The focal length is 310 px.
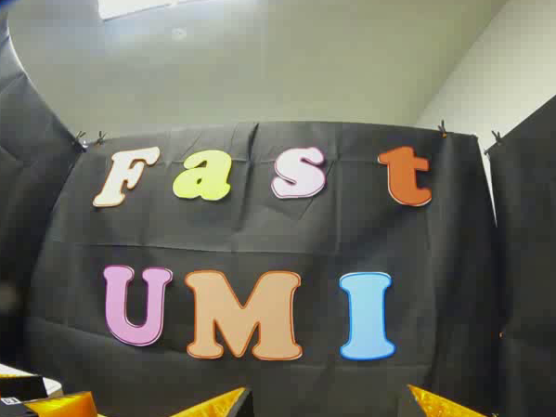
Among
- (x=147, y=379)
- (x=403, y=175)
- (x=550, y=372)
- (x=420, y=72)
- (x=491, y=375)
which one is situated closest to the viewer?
(x=550, y=372)

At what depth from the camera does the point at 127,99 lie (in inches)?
96.26

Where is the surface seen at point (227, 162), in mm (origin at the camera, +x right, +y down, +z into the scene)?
(-189, -205, 1149)

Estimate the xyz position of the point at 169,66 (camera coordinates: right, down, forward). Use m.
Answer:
(-0.886, -1.349, 2.122)

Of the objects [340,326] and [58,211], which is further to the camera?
[58,211]

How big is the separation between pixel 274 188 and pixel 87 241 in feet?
2.405

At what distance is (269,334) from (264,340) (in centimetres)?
2.4

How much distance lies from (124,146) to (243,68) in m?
1.361

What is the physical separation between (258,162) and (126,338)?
82.6 centimetres

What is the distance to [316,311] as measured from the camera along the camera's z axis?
78.5 centimetres

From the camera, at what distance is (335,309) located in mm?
780

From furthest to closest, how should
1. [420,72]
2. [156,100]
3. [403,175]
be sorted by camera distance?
[156,100] → [420,72] → [403,175]

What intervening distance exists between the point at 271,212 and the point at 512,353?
0.906m

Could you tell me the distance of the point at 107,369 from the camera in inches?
30.08

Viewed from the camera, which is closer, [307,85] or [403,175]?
[403,175]

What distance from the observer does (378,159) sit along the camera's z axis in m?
1.064

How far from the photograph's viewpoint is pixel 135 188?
1121 mm

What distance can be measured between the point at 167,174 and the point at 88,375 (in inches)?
34.91

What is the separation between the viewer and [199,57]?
6.808 feet

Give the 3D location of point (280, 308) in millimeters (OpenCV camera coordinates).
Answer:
(5, 310, 804)

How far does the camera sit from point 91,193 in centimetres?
113.7

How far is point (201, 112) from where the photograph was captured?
2696 millimetres

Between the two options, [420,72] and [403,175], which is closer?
[403,175]
